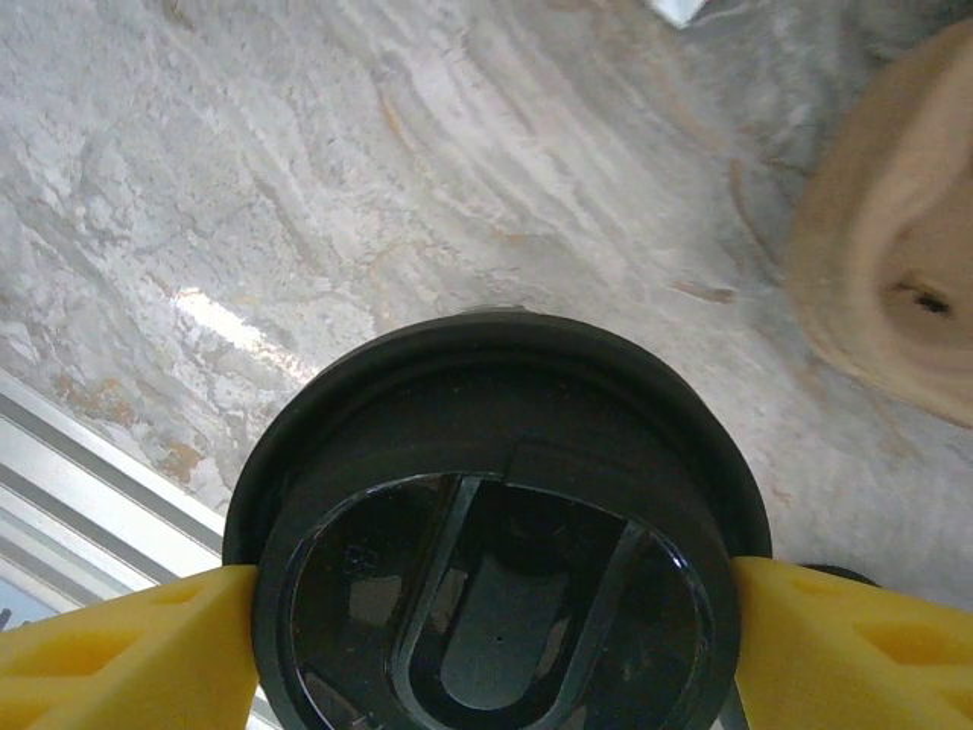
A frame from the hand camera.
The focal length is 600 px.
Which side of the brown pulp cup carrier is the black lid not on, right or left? right
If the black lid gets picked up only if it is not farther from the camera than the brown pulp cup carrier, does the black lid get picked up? yes
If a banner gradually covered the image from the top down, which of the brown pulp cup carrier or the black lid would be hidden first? the brown pulp cup carrier
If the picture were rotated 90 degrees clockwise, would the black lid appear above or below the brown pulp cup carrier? above
